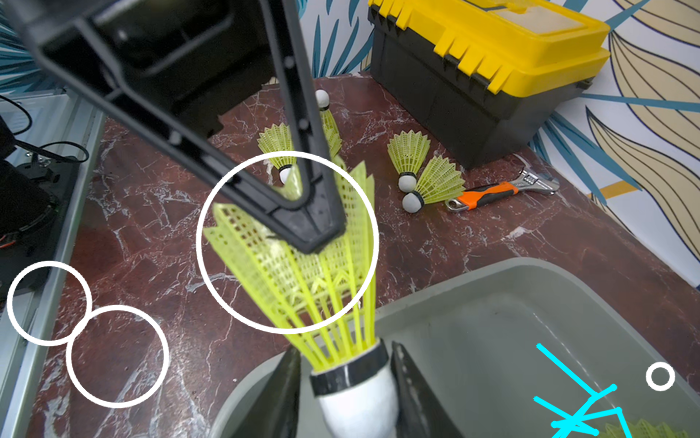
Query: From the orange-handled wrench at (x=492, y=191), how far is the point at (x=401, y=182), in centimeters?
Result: 14 centimetres.
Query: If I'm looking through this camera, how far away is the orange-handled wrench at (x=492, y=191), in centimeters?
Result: 37 centimetres.
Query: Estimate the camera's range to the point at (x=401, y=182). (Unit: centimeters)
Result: 36 centimetres.
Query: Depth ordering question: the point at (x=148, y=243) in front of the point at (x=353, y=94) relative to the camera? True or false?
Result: True.
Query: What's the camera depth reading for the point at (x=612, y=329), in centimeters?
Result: 22 centimetres.
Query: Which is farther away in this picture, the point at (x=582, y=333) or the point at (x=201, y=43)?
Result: The point at (x=582, y=333).
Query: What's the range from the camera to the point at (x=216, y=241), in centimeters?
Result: 8 centimetres.
